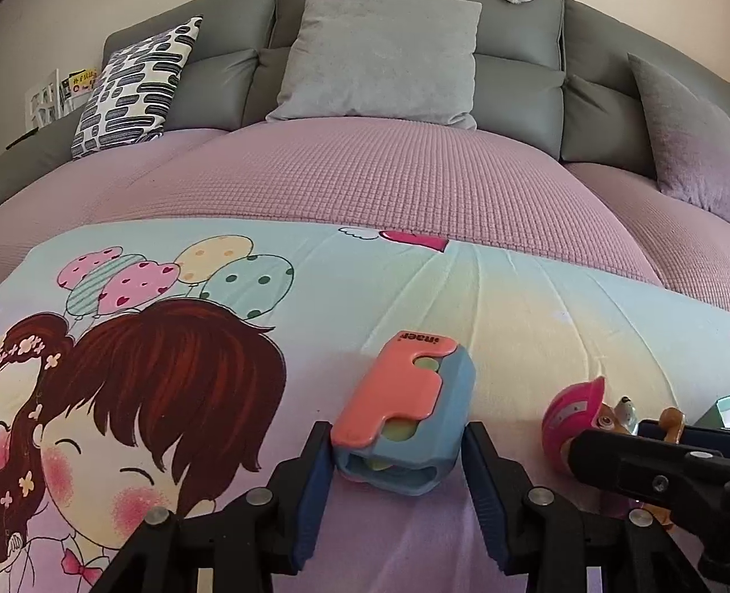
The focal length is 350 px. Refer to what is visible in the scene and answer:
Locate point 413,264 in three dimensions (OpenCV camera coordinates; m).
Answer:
(0.031, -0.020, 0.222)

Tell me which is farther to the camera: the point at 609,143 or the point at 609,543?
the point at 609,143

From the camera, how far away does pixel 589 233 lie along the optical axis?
1.011 ft

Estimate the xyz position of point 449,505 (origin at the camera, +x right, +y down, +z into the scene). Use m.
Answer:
(0.030, 0.075, 0.107)

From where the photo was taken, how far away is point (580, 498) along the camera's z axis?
103 millimetres

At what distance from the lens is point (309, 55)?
1.898 feet

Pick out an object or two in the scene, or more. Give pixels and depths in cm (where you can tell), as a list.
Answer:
- pink quilt (386,178): 35.7 cm
- patterned pillow (135,87)

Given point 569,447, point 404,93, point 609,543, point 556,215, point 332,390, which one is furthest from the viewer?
point 404,93

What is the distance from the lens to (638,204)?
0.45 metres

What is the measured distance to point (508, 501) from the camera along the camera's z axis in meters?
0.07

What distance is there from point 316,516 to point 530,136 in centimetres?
83.2

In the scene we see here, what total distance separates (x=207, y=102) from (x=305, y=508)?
98.2cm

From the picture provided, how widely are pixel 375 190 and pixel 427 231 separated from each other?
83 millimetres

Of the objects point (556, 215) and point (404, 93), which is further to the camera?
point (404, 93)

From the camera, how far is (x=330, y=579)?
0.284ft

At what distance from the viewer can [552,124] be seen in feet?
2.20

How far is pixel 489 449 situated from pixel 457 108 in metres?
0.66

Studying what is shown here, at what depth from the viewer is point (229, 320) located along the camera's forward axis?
0.582 ft
